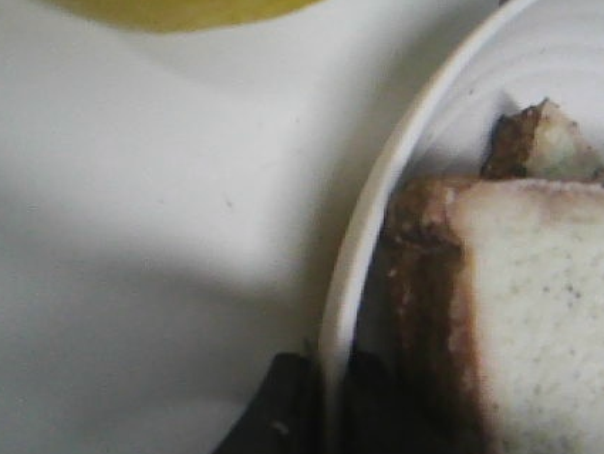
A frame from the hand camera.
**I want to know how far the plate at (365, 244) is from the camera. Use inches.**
4.6 inches

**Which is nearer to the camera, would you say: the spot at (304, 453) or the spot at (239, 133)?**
the spot at (304, 453)

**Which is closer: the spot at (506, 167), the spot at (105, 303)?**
the spot at (105, 303)

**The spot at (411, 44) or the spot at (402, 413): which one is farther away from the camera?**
the spot at (411, 44)

